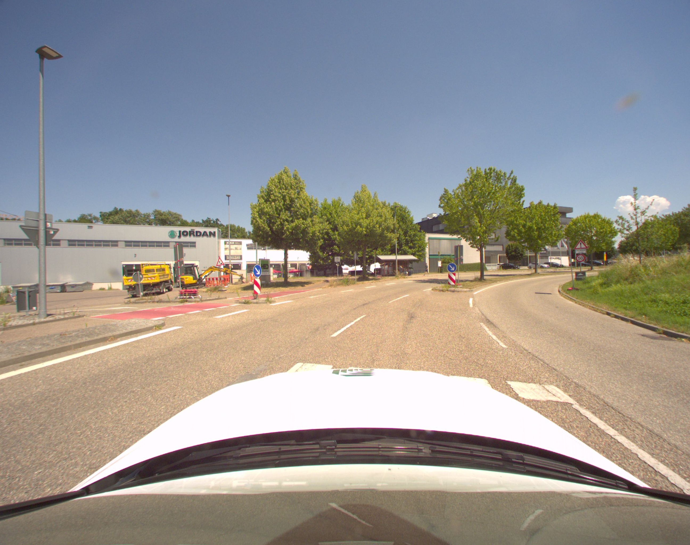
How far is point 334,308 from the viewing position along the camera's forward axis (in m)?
10.2

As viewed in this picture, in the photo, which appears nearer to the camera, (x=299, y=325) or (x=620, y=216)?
(x=299, y=325)

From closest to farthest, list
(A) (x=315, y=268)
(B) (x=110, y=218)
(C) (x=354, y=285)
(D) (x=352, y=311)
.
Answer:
(D) (x=352, y=311), (C) (x=354, y=285), (A) (x=315, y=268), (B) (x=110, y=218)

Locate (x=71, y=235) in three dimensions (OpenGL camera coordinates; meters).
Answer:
(-46.11, 5.81, -42.72)

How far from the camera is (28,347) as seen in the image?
4.72m

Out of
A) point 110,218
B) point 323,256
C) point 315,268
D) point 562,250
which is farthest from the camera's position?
point 110,218

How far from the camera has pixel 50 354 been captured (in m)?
4.70

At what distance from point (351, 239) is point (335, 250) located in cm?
889

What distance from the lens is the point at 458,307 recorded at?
10.3 meters

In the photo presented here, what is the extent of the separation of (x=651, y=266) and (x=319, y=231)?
1984 centimetres

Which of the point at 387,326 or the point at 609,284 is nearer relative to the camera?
the point at 387,326

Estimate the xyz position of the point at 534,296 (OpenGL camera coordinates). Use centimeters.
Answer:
(958, -131, -1335)

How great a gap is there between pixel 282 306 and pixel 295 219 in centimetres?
1280

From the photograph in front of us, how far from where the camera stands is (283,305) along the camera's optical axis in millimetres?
10851

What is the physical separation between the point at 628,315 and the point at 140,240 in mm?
59879

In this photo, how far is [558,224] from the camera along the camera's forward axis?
29.2 metres

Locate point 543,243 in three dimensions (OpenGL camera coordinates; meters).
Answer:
(22.71, 3.15, -30.32)

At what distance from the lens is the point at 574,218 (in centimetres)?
3766

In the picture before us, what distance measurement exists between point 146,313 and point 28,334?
299 cm

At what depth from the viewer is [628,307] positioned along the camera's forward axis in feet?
27.1

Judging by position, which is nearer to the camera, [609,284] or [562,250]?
[609,284]

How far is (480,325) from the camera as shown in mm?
7105

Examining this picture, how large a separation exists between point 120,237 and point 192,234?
36.1 ft
